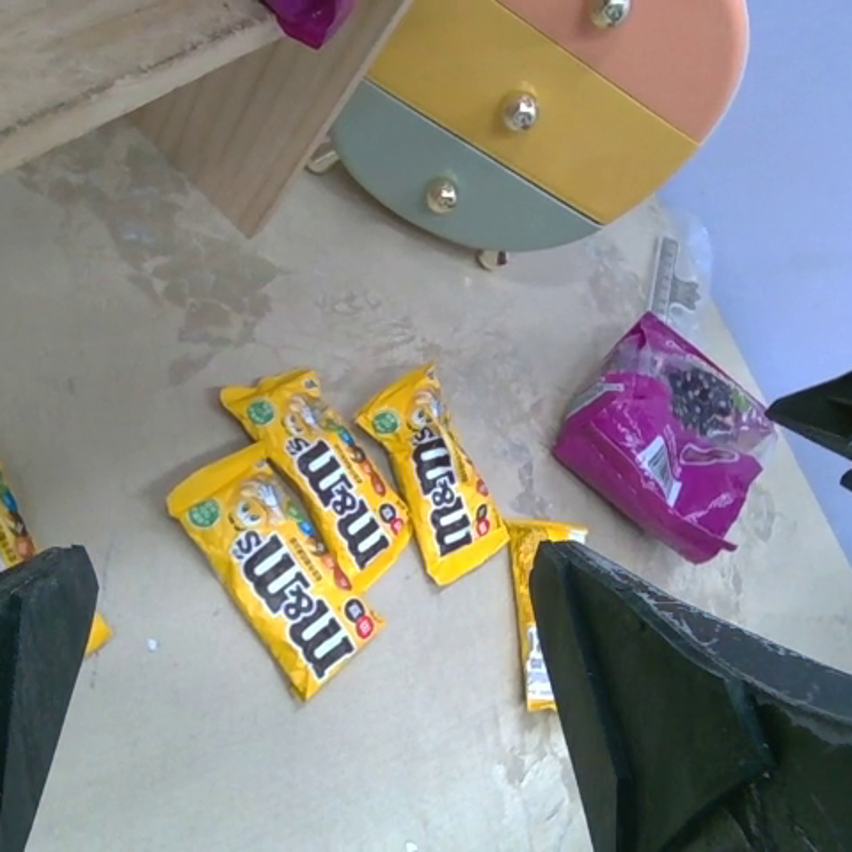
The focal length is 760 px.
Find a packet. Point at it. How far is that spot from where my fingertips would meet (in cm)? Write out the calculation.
Where the fingertips would meet: at (313, 562), depth ≈ 14.8 cm
Packet: at (245, 522), depth ≈ 38.3 cm
Ahead = object depth − fingertip depth = 38.3 − 14.8 = 23.5 cm
Right of the fingertips ≈ -4.7 cm
Down from the fingertips ≈ 2.0 cm
Distance = √(ahead² + right² + down²) = √(23.5² + (-4.7)² + 2.0²) = 24.0 cm
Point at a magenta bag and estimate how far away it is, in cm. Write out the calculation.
Pixel: (664, 442)
Opposite edges: (595, 380), (745, 497)
Apparent size = √((745 − 595)² + (497 − 380)²) = 190 px
Actual size ≈ 12.8 cm
Distance from the camera = focal length × actual size / apparent size = 760 × 12.8 / 190 = 51.2 cm
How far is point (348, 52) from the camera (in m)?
0.369
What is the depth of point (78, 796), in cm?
31.7
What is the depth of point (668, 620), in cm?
9.9
